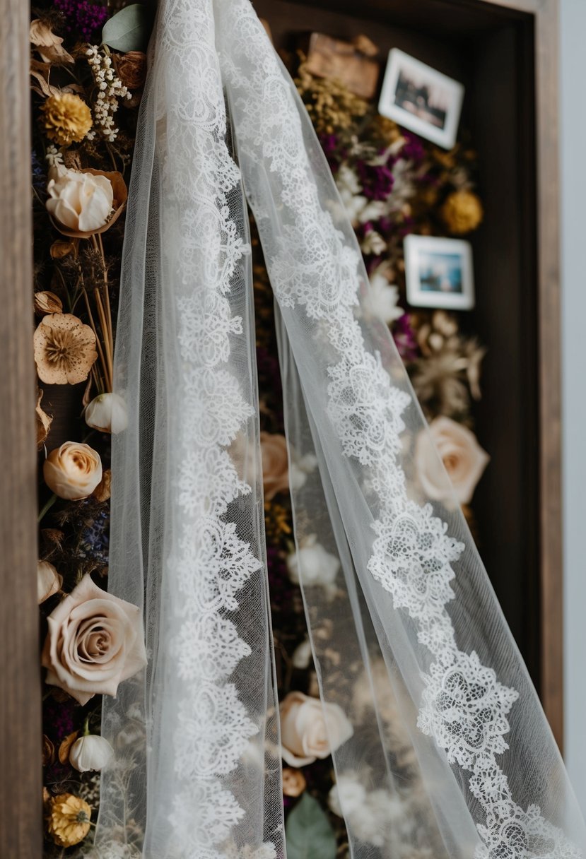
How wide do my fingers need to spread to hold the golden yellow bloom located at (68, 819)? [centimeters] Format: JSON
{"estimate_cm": 3.4}
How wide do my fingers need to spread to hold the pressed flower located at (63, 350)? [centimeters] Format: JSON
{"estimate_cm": 4.7}
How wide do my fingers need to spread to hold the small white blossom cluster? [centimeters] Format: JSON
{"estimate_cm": 2.3}
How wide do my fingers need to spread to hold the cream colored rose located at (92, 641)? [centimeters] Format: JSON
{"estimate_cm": 7.2}
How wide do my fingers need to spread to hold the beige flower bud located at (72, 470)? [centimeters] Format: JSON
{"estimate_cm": 3.8}
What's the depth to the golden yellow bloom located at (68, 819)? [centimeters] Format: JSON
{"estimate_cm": 77.1}
